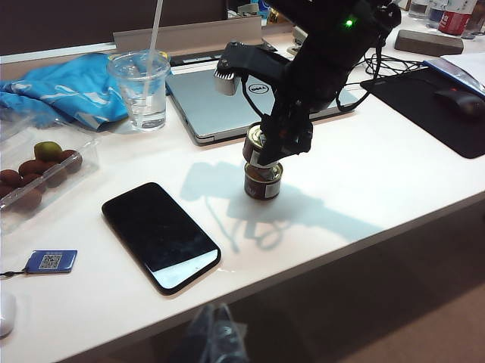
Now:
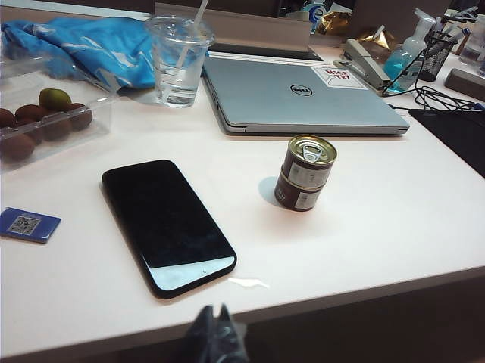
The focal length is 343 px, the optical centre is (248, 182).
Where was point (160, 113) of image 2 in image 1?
[138, 140]
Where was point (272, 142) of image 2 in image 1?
[239, 144]
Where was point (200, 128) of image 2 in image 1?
[175, 145]
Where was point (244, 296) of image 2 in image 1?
[230, 279]
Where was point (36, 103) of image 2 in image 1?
[33, 157]
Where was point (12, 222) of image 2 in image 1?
[41, 261]
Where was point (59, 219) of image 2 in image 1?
[76, 251]
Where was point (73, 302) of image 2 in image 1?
[101, 311]
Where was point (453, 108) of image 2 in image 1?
[401, 71]
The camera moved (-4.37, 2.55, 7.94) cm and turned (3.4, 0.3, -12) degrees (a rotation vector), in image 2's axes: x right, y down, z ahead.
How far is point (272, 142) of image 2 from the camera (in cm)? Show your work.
Match in image 1: (239, 144)
Lens distortion: small
Corrected for the turn = (239, 144) rotated by (-3.4, -0.3, 12) degrees = (243, 163)
Disparity in x = 243 - 272 = -29 px
Pixels from centre = 243 - 248 = -5 px
Depth = (focal length * move right - pixels from centre * move ahead) / disparity = (343 * (-4.37) - (-5) * 7.94) / (-29) = (-1498.91 - (-39.7)) / (-29) = -1459.21 / (-29) = 50.3 cm
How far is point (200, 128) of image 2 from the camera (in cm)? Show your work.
Match in image 1: (175, 145)
Lens distortion: small
Corrected for the turn = (175, 145) rotated by (-3.4, -0.3, 12) degrees = (181, 151)
Disparity in y = 151 - 128 = 23 px
Pixels from centre = 151 - 182 = -31 px
Depth = (focal length * move down - pixels from centre * move ahead) / disparity = (343 * 2.55 - (-31) * 7.94) / 23 = (874.65 - (-246.14)) / 23 = 1120.79 / 23 = 48.7 cm
